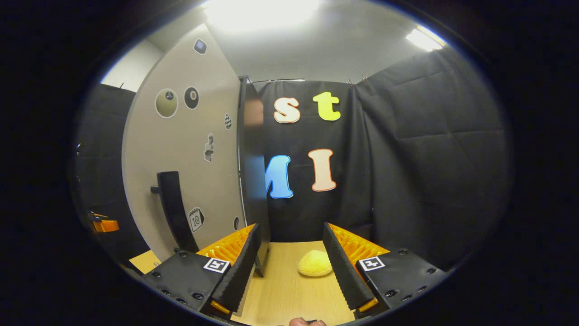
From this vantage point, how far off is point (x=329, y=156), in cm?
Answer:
95.2
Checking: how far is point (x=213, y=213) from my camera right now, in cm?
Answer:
24.7
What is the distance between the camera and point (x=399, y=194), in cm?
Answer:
64.5
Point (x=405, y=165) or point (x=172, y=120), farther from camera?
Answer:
point (x=405, y=165)
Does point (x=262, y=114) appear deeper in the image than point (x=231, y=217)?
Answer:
Yes
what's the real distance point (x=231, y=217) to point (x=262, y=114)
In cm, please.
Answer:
58.9
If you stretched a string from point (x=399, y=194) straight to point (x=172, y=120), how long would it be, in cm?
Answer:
96.8
